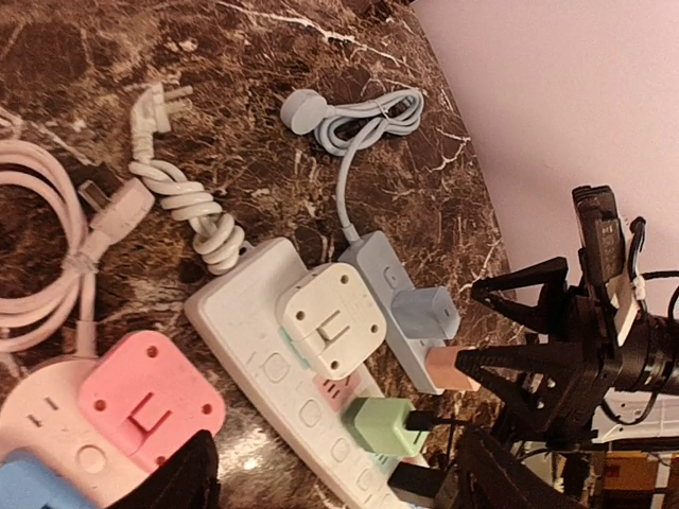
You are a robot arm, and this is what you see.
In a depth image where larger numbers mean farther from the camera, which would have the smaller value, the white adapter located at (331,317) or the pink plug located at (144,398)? The pink plug
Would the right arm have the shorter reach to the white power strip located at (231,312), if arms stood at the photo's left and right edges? No
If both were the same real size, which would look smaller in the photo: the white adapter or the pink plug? The white adapter
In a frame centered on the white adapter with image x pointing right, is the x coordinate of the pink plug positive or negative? Negative
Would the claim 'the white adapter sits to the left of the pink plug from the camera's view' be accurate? No
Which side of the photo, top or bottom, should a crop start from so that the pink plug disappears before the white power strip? Bottom
